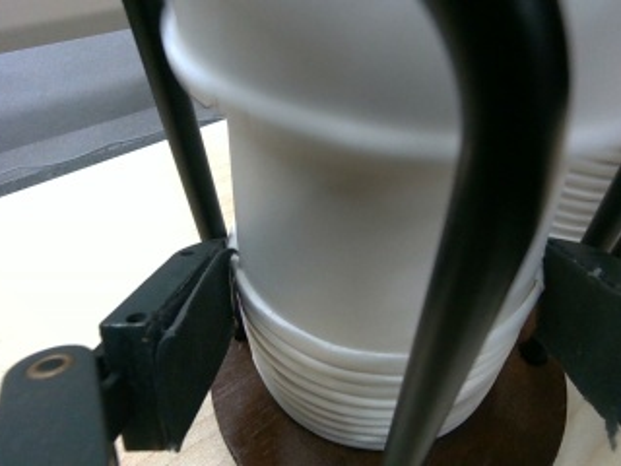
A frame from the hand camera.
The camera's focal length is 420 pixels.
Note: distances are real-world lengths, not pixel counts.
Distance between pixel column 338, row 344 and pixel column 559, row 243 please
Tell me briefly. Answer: 5.2cm or so.
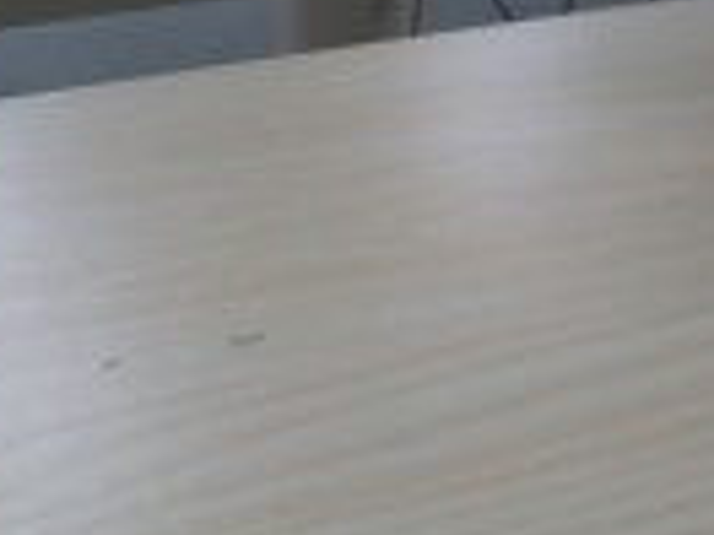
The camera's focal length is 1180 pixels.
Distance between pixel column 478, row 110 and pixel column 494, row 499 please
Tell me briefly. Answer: 20.7cm or so.
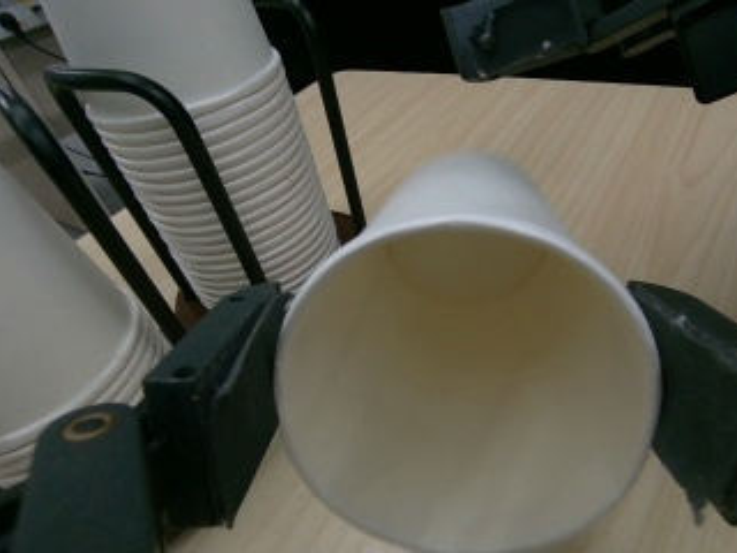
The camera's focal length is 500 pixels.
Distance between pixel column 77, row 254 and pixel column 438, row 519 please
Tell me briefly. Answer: 14.0cm or so.
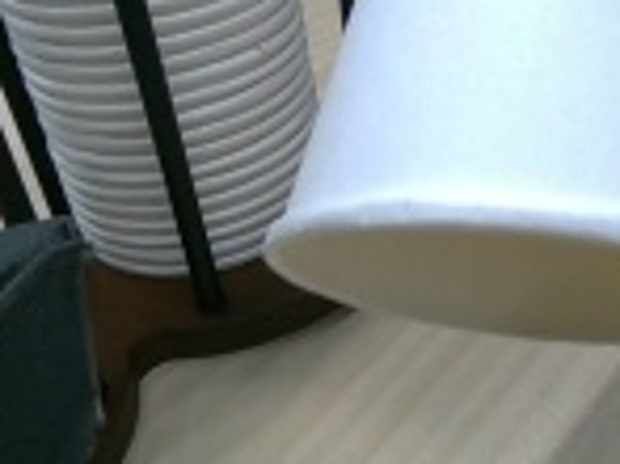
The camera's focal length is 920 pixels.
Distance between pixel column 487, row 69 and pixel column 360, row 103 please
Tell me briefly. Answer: 1.9cm or so.
